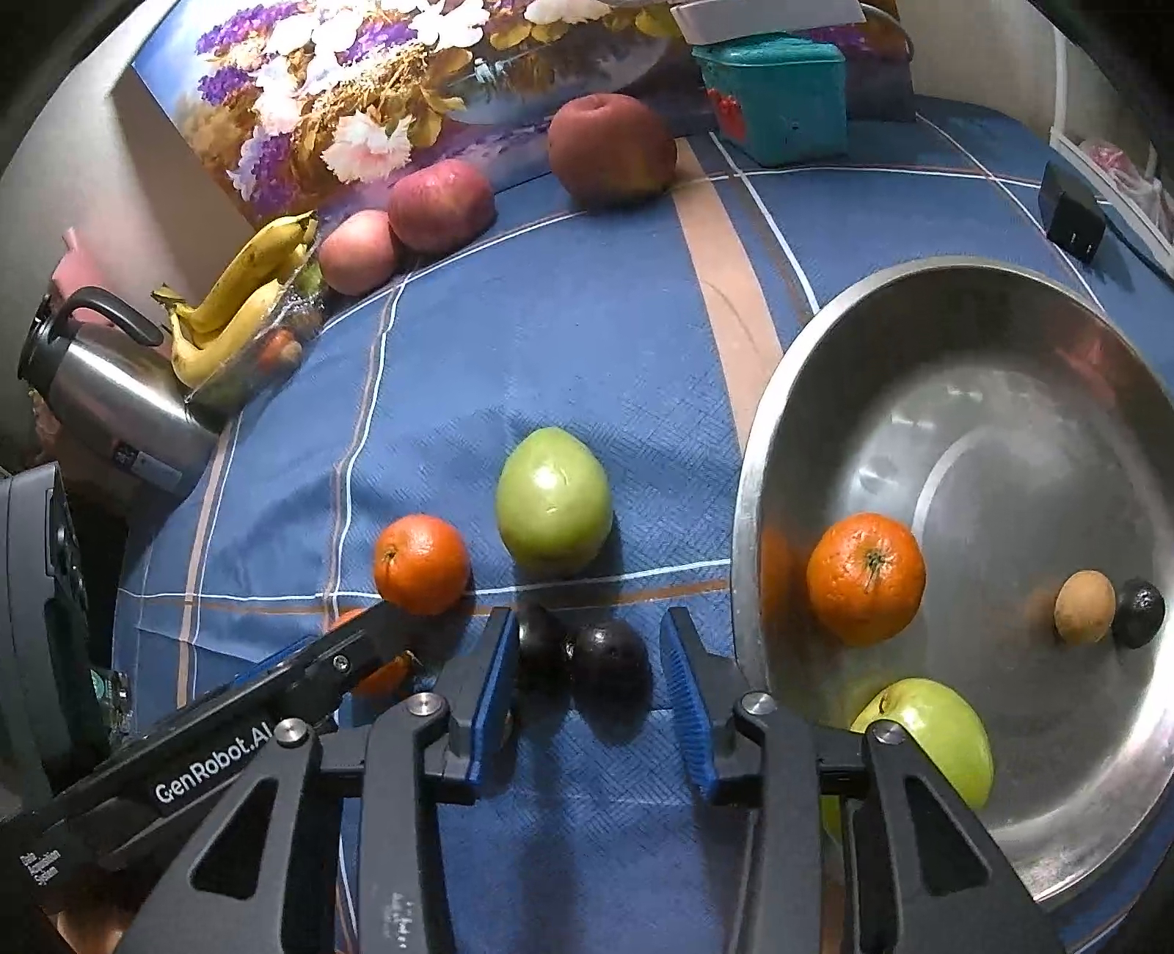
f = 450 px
Prompt: Does a 1.6 in opening suffice to grasp the small dark plum-like fruit at column 609, row 660 across its width? True or false?
Response: True

Prompt: I want to know how far the steel bowl at column 960, row 398 is from the brown fruit at column 613, row 153. Report lengths in inches.
Response: Roughly 8.2 in.

Prompt: What's the range from the camera to the small dark plum-like fruit at column 609, row 660 (inches)?
Response: Roughly 4.8 in.

